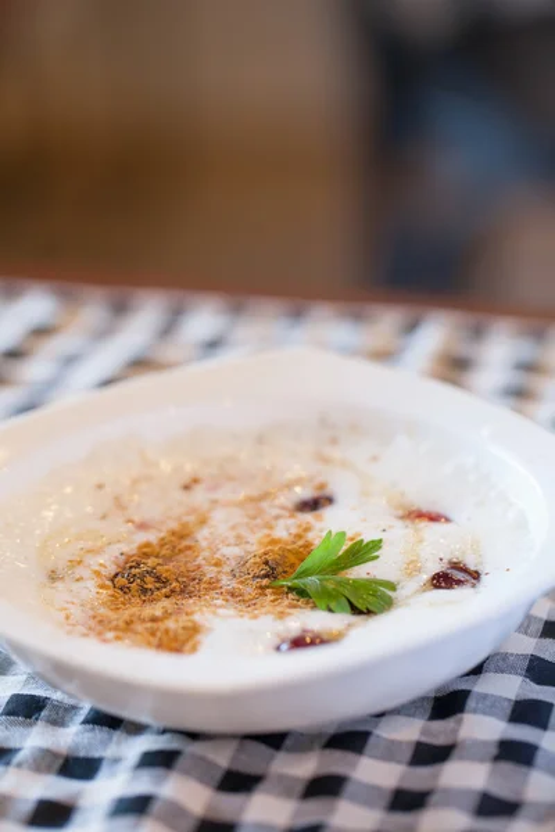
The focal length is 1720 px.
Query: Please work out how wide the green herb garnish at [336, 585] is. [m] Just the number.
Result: 0.021
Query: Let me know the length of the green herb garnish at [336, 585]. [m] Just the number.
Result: 0.033
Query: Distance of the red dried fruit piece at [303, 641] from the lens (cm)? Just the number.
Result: 43.6
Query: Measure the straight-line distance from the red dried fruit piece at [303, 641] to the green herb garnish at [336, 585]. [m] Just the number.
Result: 0.023
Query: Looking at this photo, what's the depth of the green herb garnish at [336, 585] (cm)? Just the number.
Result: 45.3
